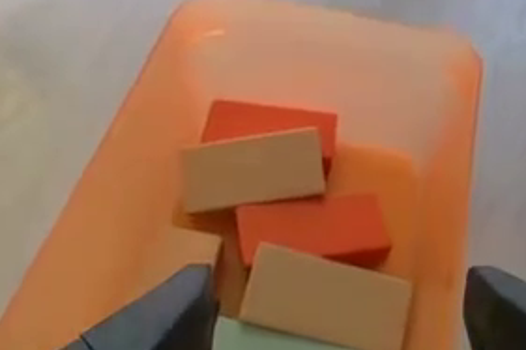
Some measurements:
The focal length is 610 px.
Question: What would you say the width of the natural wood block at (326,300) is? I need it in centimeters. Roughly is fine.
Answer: I'd put it at 3 centimeters.

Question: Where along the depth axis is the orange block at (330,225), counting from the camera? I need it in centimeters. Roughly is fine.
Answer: I'd say 25 centimeters.

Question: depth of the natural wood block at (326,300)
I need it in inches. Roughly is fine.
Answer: The depth is 9 inches.

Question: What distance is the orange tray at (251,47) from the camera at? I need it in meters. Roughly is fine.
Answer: Approximately 0.27 meters.

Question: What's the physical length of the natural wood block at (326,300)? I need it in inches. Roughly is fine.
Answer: That's around 2 inches.

